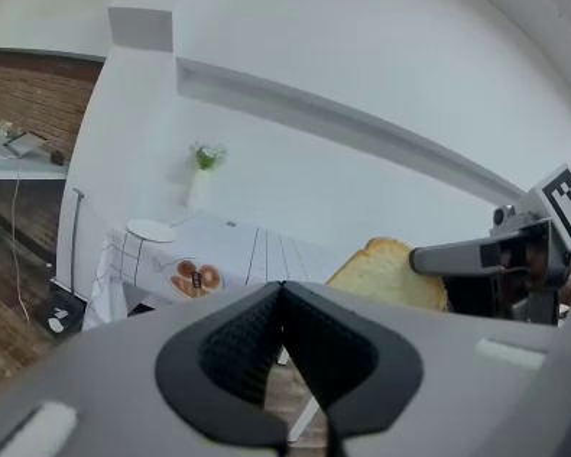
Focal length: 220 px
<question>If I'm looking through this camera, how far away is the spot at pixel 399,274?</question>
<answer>0.189 metres.</answer>
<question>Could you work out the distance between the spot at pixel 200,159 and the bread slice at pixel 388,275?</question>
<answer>0.994 metres.</answer>
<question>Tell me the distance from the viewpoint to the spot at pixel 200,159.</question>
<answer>0.967 metres.</answer>
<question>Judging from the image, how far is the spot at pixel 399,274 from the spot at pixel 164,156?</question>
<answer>1.208 metres.</answer>
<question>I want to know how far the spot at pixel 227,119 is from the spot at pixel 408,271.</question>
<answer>1.110 metres.</answer>
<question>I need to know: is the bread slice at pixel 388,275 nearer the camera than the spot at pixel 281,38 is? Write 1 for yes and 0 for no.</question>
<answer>1</answer>
